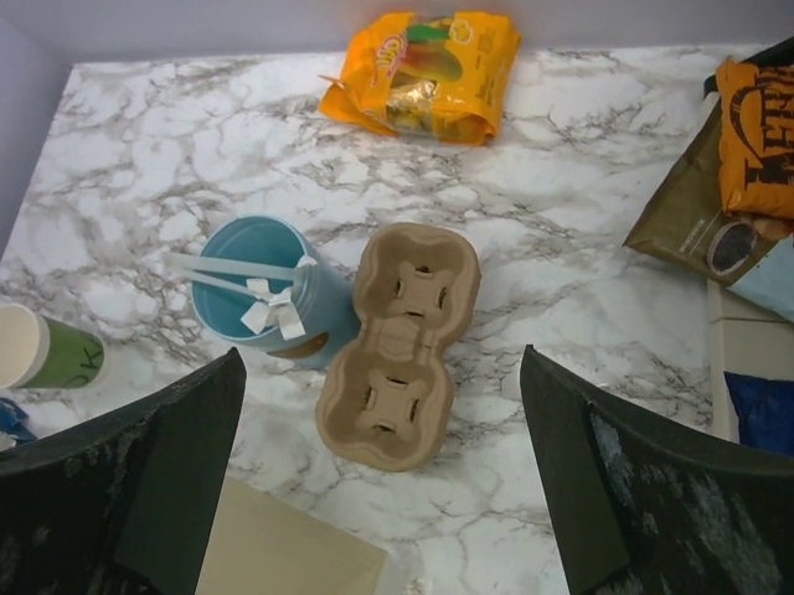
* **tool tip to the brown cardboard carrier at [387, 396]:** 31 cm
